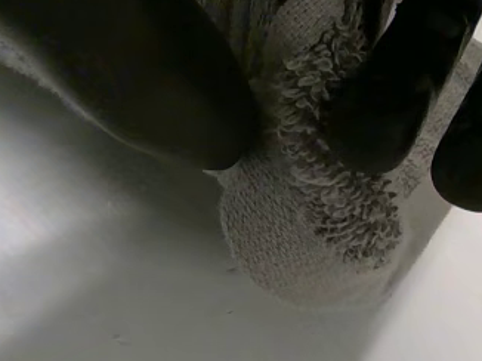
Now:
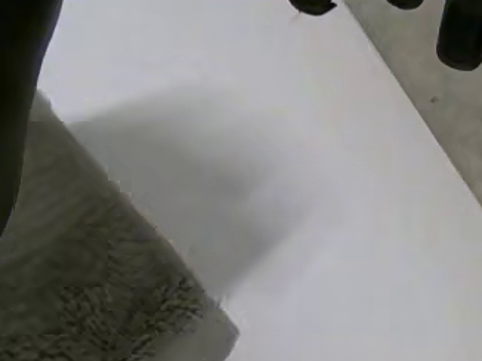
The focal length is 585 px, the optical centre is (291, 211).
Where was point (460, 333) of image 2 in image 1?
out of view
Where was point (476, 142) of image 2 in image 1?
out of view
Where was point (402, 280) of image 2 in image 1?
out of view
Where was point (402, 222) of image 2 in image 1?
out of view
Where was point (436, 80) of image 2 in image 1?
out of view
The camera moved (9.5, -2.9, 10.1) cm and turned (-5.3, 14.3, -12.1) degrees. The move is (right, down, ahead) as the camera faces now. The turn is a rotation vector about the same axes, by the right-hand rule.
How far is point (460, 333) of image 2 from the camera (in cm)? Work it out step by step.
In image 1: out of view, so can't triangulate
Depth ≈ 38.8 cm
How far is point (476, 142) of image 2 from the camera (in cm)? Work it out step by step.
In image 1: out of view, so can't triangulate
Depth ≈ 54.1 cm
